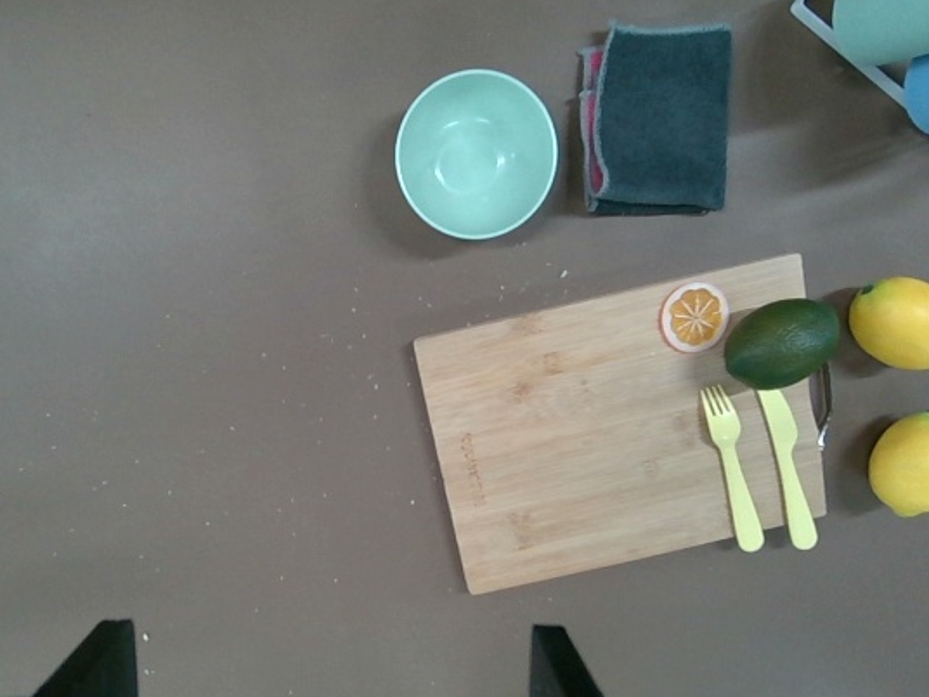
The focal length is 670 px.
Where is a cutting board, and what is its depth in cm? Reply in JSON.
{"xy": [578, 455], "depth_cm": 58.5}
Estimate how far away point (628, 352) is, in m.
0.57
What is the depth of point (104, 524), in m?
0.61
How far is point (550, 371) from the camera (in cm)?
57.0
